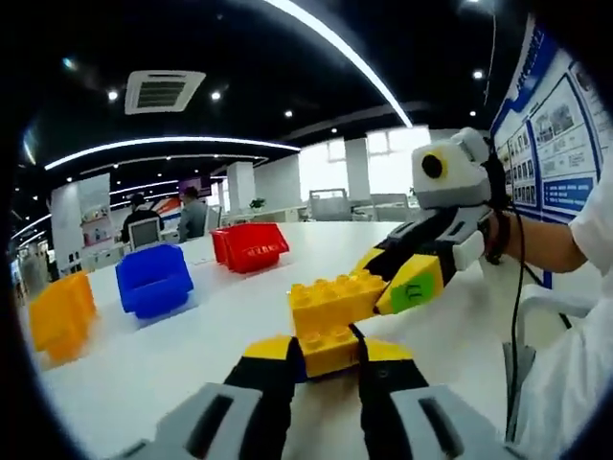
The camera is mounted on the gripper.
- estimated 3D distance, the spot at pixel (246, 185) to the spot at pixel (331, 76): 4.17 metres.
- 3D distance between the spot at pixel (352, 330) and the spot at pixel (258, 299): 0.17 metres.
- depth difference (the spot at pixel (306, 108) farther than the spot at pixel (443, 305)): 3.13 metres.
